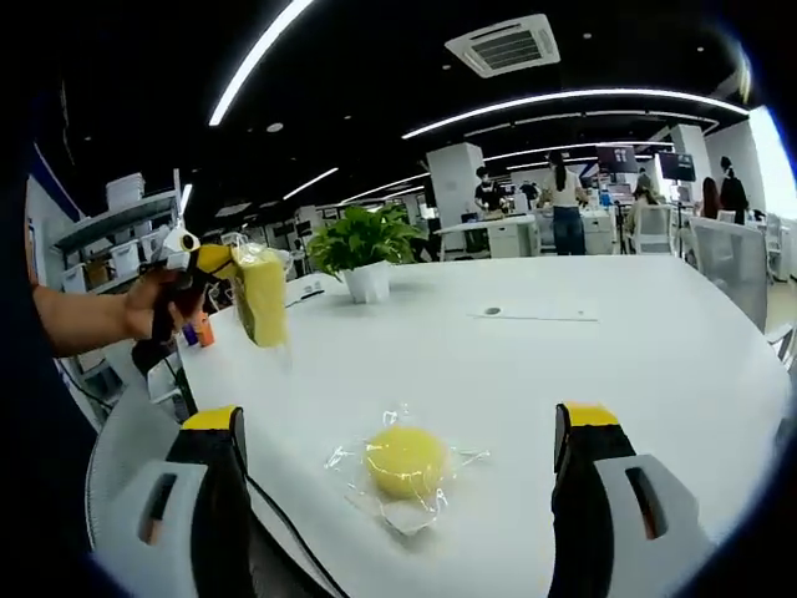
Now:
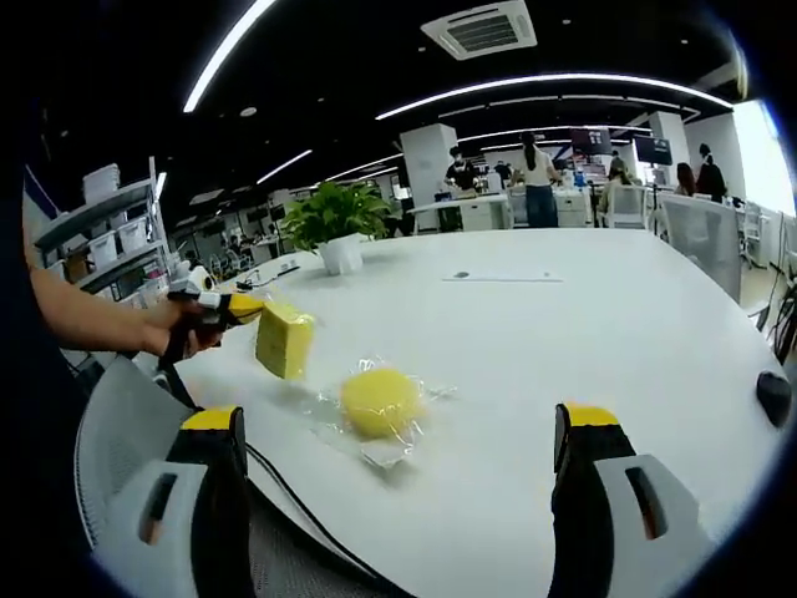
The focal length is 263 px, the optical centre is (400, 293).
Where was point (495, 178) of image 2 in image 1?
[521, 198]
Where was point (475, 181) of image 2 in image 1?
[501, 201]
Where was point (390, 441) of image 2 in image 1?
[413, 504]
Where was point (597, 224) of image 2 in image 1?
[623, 246]
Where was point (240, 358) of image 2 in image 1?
[259, 390]
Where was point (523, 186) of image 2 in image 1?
[550, 206]
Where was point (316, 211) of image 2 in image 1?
[342, 236]
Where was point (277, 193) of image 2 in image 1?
[303, 209]
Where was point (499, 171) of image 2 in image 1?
[526, 191]
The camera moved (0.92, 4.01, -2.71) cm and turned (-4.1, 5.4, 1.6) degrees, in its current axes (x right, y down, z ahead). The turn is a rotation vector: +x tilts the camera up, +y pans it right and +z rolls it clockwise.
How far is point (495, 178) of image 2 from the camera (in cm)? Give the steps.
Same point in image 1: (521, 198)
Lens distortion: too large to triangulate
Depth ≈ 500.5 cm
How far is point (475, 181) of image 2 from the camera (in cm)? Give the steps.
Same point in image 1: (501, 201)
Lens distortion: too large to triangulate
Depth ≈ 400.1 cm
